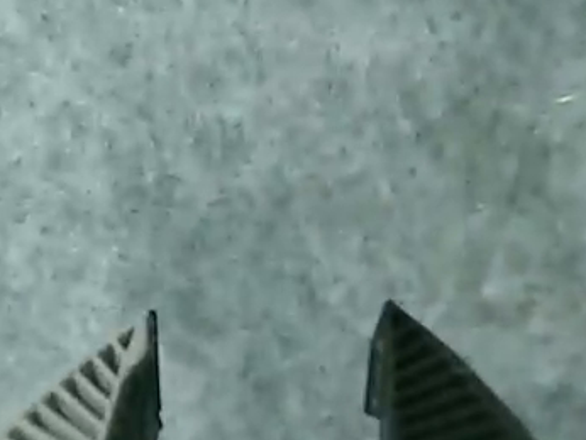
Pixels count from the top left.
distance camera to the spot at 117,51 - 12.2 centimetres
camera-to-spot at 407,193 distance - 12.9 centimetres
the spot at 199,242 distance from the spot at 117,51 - 3.3 centimetres
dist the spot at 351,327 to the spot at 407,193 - 2.4 centimetres
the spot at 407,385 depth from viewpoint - 11.3 centimetres
